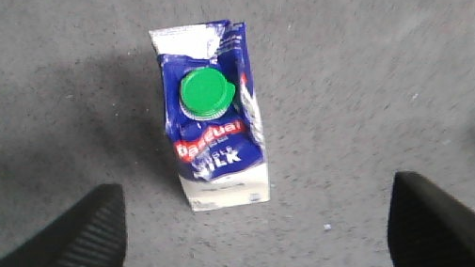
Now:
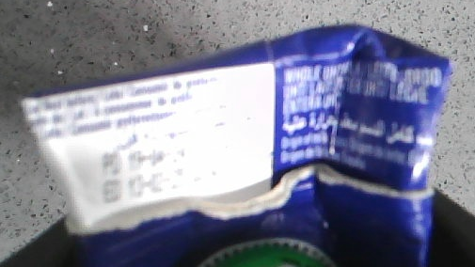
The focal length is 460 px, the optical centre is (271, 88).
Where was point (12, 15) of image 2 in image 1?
[92, 89]
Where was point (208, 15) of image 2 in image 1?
hidden
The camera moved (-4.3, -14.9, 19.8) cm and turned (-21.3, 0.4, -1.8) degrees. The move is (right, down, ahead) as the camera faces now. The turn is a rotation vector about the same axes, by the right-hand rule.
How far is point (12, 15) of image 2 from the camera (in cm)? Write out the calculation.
Same point in image 1: (92, 89)
Lens distortion: small
With the camera's turn undone = (92, 89) rotated by (21.3, -0.4, 1.8) degrees = (78, -97)
Disparity in y = -97 - 15 = -112 px
Pixels from centre = -97 - 88 = -185 px
Depth = (focal length * move down - pixels from centre * move ahead) / disparity = (460 * (-14.9) - (-185) * 19.8) / (-112) = (-6854 - (-3663)) / (-112) = -3191 / (-112) = 28.5 cm
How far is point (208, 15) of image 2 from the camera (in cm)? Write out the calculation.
Same point in image 1: hidden, so can't triangulate
Depth by eye: about 28.7 cm
